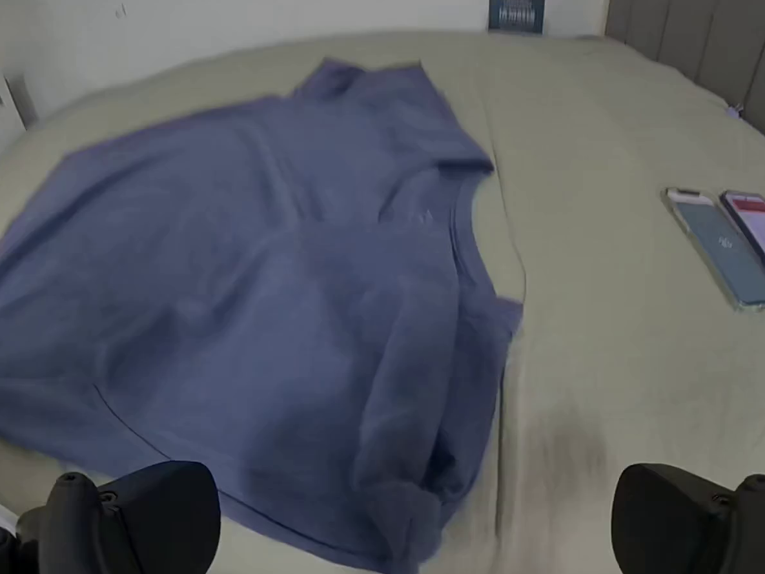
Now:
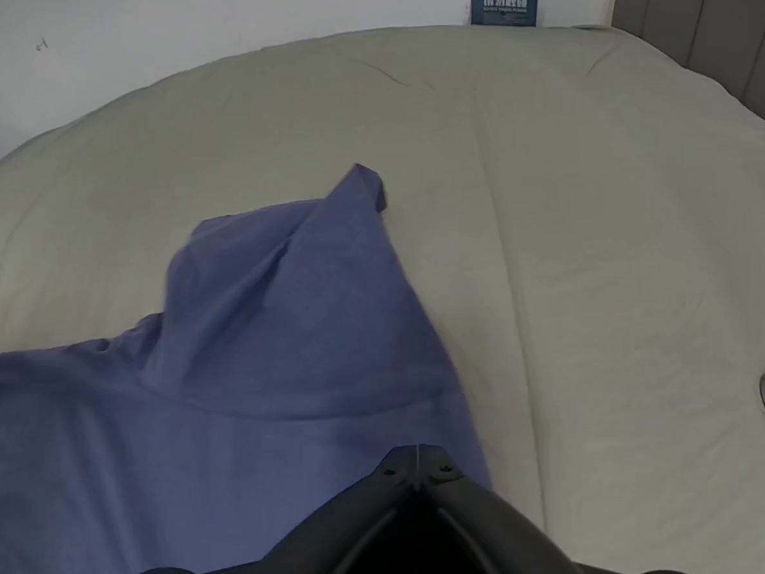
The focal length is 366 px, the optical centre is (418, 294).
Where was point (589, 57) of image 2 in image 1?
[572, 51]
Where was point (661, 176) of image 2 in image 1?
[600, 103]
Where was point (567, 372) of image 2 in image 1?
[517, 159]
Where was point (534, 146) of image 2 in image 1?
[514, 86]
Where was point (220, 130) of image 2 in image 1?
[298, 75]
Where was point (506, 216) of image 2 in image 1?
[489, 109]
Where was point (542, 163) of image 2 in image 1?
[517, 92]
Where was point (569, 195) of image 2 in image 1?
[531, 104]
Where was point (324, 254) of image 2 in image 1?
[384, 101]
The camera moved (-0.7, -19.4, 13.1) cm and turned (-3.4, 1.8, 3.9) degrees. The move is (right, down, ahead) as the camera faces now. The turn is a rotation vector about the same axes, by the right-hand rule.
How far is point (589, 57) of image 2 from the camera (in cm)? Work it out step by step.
In image 1: (572, 51)
Lens distortion: too large to triangulate
Depth ≈ 49.0 cm
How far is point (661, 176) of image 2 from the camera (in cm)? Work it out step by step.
In image 1: (600, 103)
Lens distortion: too large to triangulate
Depth ≈ 28.0 cm
